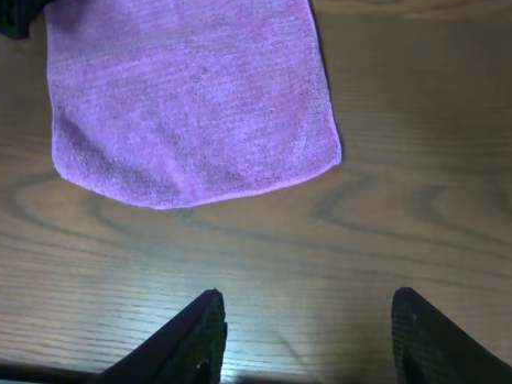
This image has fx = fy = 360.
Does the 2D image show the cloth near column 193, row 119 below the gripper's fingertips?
no
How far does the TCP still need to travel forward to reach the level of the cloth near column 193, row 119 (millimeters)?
293 millimeters
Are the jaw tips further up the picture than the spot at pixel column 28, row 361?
yes
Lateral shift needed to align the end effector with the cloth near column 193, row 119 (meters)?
left by 0.117 meters
